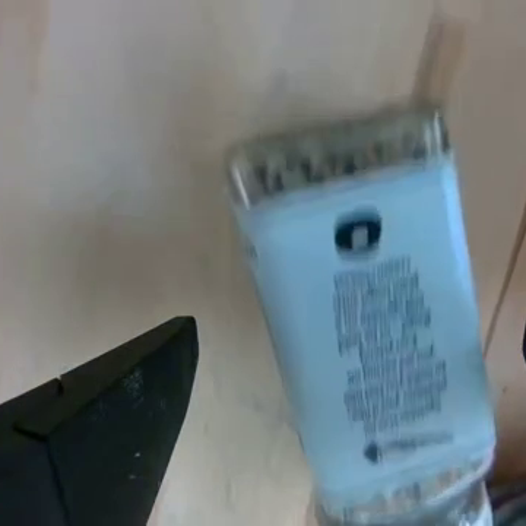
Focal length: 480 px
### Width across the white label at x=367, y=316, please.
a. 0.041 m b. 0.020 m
a. 0.041 m

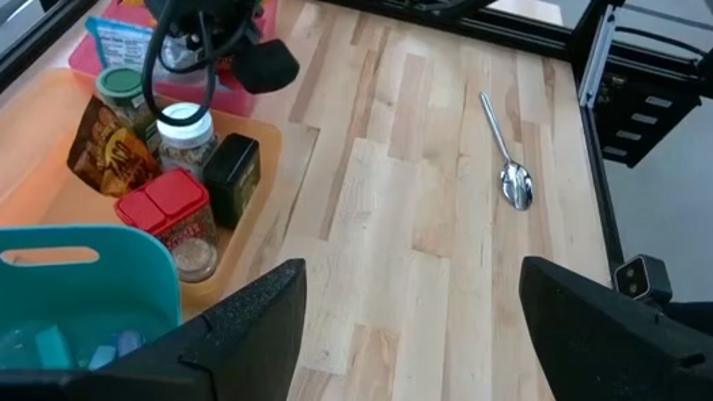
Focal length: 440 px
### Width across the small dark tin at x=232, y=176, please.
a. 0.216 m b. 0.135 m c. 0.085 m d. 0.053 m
d. 0.053 m

